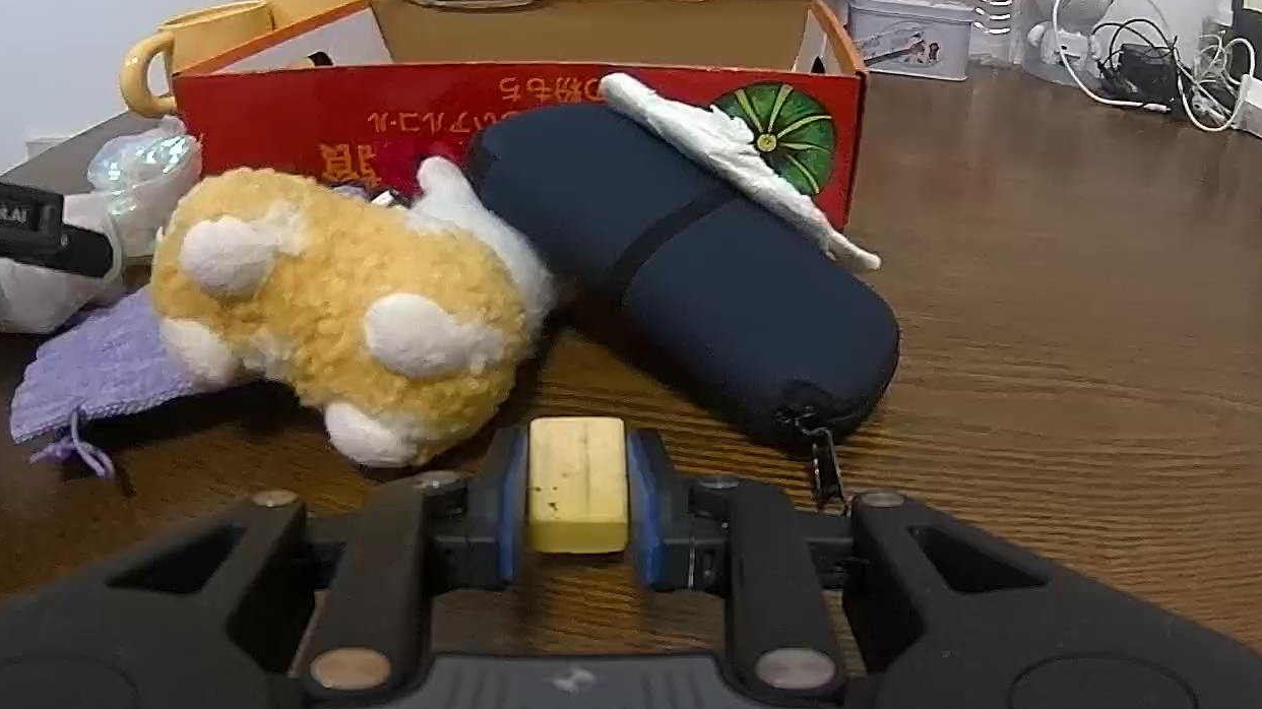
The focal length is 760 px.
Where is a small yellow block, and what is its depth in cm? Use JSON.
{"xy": [577, 455], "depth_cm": 12.4}
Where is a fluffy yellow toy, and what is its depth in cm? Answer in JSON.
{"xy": [397, 322], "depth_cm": 16.5}
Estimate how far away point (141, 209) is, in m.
0.283
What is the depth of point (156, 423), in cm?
21.0
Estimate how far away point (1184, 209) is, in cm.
33.1
